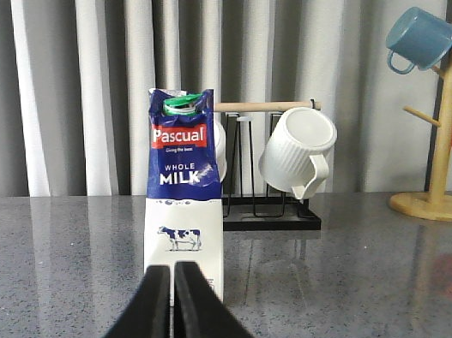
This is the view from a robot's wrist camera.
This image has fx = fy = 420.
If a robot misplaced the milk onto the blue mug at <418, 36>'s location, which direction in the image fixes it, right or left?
left
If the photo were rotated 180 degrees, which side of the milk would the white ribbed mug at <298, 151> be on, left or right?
left
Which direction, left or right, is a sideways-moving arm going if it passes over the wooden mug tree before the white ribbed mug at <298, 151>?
left
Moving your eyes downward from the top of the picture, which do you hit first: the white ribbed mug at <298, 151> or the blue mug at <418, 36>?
the blue mug
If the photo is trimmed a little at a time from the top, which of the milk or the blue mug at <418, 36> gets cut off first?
the blue mug
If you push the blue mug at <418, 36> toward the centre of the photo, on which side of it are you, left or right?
right
